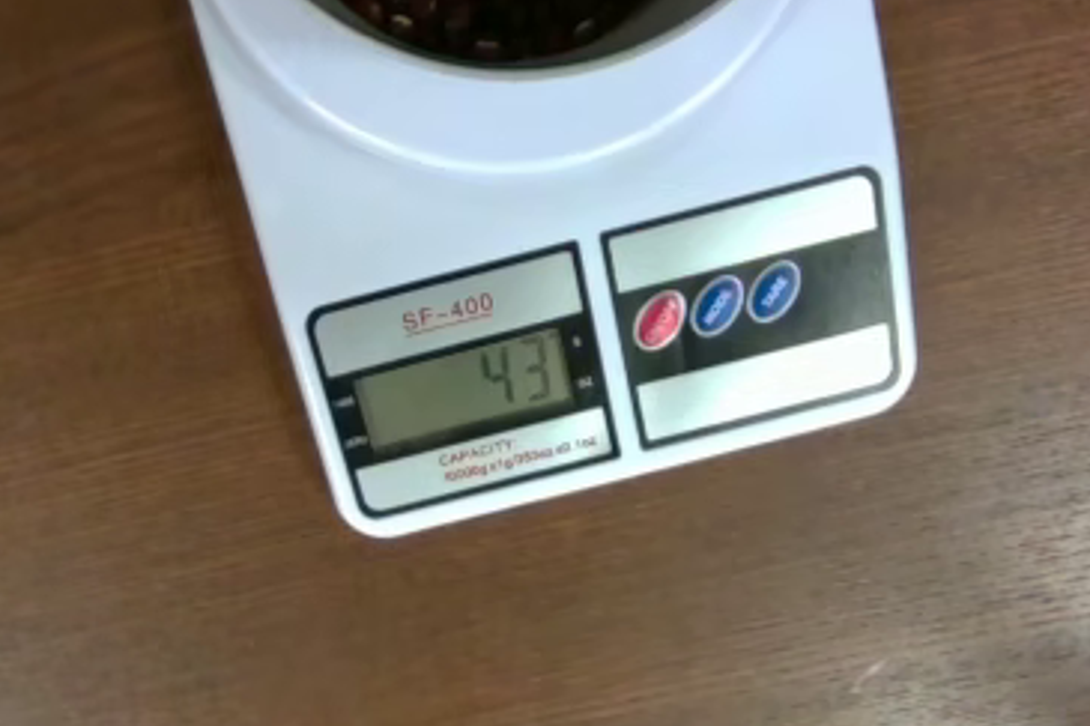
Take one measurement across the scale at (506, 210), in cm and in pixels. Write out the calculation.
Actual span ≈ 15.2 cm
Opposite edges: (262, 245), (885, 90)
Apparent span = sqrt((885 - 262)^2 + (245 - 90)^2) = 642 px
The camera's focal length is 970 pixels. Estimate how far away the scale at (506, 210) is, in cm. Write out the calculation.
Depth = focal length * actual span / apparent span = 970 * 15.2 / 642 = 23.0 cm
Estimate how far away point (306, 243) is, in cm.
23.1
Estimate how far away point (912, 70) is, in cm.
24.8
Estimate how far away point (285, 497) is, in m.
0.266
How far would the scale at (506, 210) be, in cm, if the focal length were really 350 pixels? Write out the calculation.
Depth = focal length * actual span / apparent span = 350 * 15.2 / 642 = 8.3 cm
